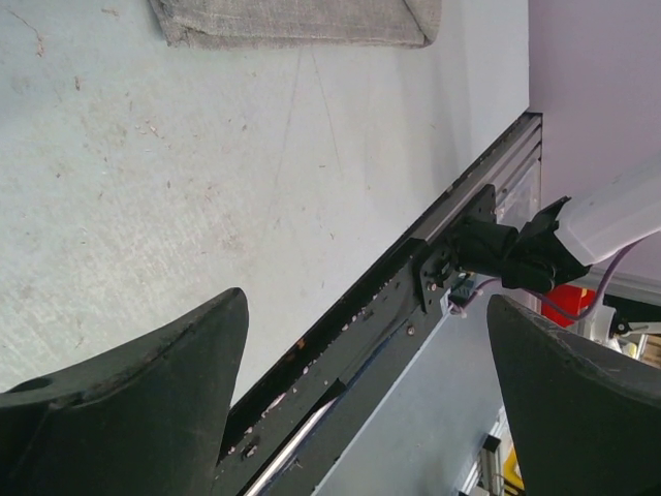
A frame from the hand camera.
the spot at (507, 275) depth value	46.5 cm.
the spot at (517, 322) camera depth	11.5 cm.
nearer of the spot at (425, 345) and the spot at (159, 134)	The spot at (159, 134).
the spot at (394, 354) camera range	46.9 cm.
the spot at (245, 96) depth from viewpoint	27.8 cm.
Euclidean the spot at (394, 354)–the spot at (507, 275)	15.0 cm.
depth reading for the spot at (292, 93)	30.6 cm.
